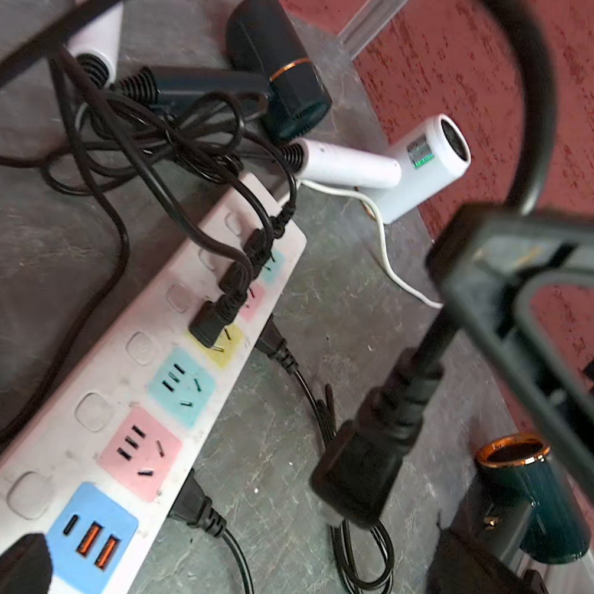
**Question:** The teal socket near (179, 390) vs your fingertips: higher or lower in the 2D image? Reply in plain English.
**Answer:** In the 2D image, the teal socket near (179, 390) appears higher than the fingertips.

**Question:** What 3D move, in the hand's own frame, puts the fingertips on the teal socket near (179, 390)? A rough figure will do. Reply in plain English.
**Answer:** Shift 4 cm left, 4 cm down and 12 cm forward.

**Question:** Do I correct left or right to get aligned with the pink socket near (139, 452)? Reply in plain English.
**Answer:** Looks like left.

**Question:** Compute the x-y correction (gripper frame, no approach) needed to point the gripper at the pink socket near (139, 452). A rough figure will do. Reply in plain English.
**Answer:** To line the gripper up with the pink socket near (139, 452) in its own frame, it should move 5 cm left and 6 cm down.

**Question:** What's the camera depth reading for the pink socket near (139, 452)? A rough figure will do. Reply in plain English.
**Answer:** It's roughly 20 cm from the lens.

